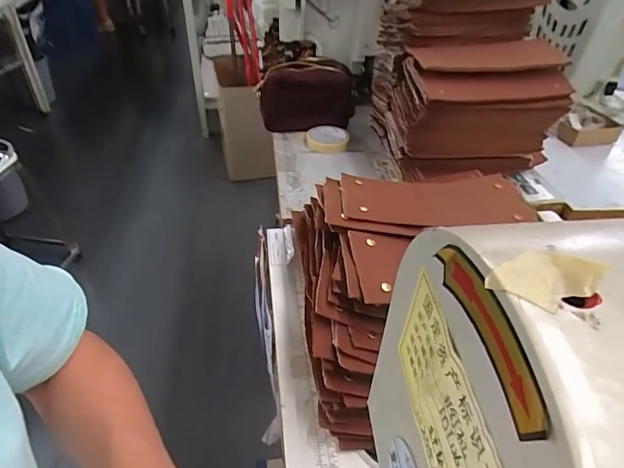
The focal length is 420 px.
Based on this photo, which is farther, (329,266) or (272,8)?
(272,8)

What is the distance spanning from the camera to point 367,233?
52.2 centimetres

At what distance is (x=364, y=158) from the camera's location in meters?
0.845

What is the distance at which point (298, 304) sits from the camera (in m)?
0.574

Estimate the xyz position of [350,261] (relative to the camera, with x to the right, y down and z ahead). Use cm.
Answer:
(4.5, 3.2, 49.3)

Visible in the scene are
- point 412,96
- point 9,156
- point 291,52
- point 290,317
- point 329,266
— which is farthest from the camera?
point 9,156

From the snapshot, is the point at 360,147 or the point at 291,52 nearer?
the point at 360,147

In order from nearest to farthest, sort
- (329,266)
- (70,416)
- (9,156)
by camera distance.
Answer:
(70,416)
(329,266)
(9,156)

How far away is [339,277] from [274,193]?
135.4cm

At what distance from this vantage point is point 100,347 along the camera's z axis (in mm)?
411

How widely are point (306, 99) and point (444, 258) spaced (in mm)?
777

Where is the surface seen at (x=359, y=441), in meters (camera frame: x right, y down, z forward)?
(0.049, 0.212, 0.434)

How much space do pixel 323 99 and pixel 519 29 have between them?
1.210 ft

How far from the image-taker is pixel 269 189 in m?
1.825

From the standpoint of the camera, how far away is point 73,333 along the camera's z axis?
371 millimetres

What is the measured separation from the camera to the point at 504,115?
69.4cm

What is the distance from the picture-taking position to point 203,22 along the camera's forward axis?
2.465 m

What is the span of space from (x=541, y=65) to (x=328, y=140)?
0.397 m

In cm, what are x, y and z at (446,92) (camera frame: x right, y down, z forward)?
(20.8, -22.0, 65.7)

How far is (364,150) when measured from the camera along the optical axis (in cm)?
86.4

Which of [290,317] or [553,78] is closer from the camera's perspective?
[290,317]

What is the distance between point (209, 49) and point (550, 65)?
1945mm

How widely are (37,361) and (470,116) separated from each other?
0.659 m
